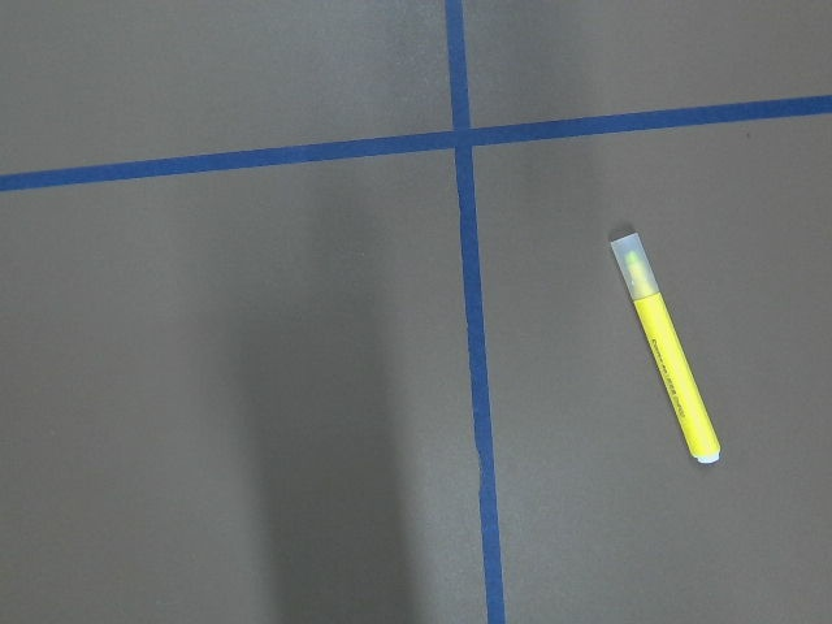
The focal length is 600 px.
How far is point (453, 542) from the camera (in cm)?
35.6
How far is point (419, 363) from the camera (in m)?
0.355
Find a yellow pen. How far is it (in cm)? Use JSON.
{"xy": [700, 436], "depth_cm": 33.2}
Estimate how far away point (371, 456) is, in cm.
35.8
